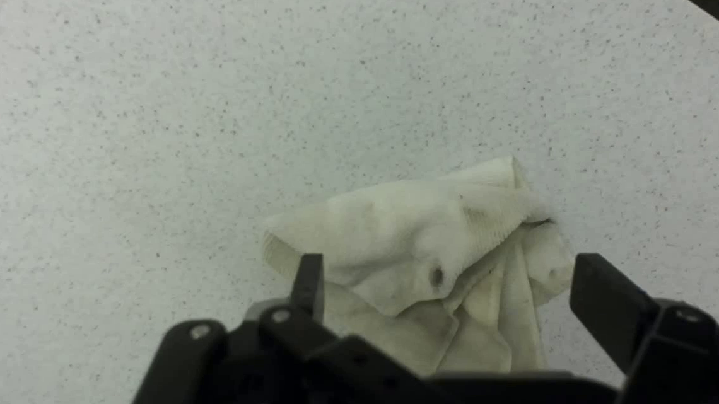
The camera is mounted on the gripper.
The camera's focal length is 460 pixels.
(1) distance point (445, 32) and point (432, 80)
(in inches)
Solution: 1.0 in
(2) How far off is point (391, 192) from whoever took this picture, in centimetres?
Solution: 26.5 cm
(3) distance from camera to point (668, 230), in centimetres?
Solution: 28.5 cm
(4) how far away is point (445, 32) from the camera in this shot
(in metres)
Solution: 0.250 m
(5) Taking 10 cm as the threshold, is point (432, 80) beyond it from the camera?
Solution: Yes
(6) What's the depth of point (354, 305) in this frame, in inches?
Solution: 11.4 in
